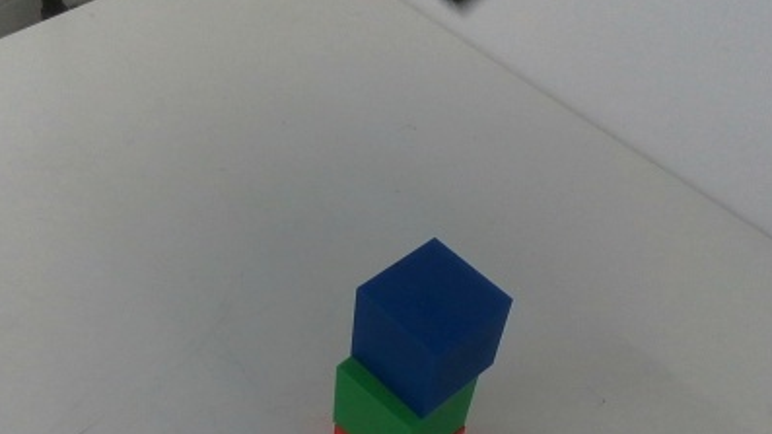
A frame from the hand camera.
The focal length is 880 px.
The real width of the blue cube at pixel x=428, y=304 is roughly 65 millimeters.
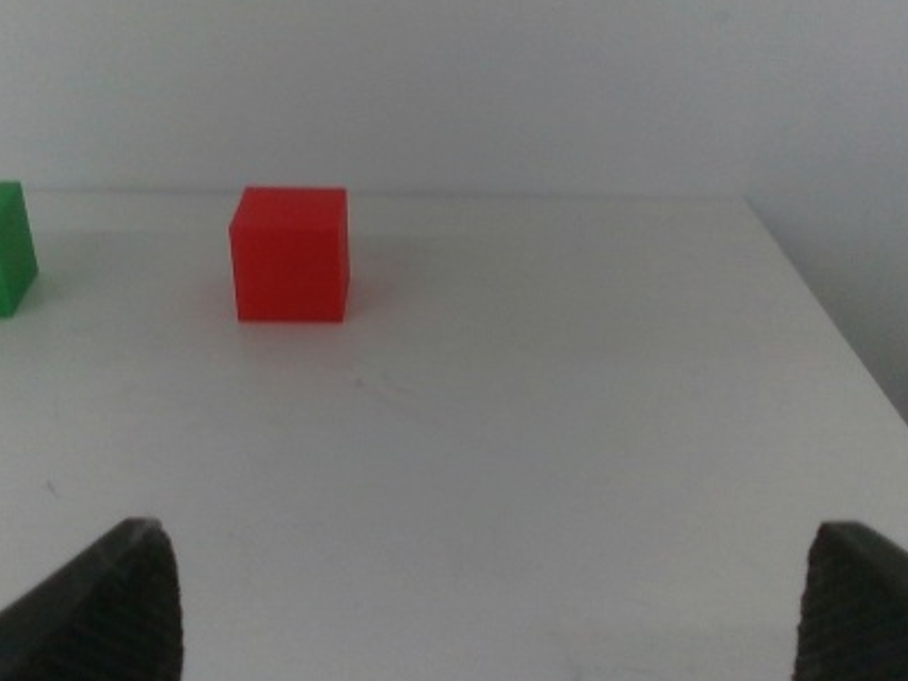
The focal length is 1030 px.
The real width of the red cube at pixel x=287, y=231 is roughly 53 millimeters.
